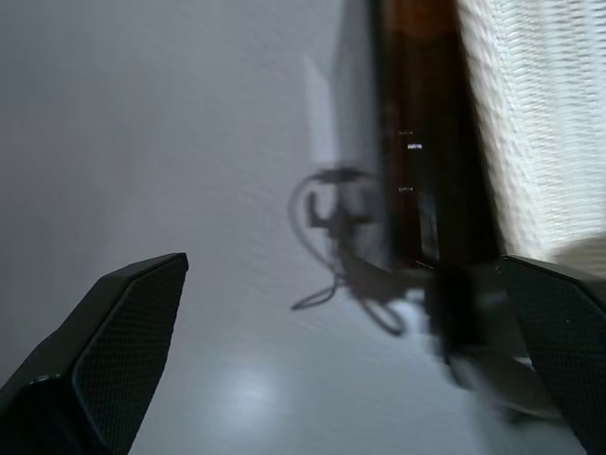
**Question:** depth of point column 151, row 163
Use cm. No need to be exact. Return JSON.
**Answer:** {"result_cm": 72}

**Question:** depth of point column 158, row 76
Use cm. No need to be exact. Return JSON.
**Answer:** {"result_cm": 71}

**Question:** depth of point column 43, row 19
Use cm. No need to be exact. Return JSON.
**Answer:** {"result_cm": 79}

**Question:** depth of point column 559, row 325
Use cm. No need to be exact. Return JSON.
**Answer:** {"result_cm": 9}

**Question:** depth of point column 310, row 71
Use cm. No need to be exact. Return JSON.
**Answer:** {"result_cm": 63}

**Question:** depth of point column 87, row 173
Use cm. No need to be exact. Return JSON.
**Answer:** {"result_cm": 76}

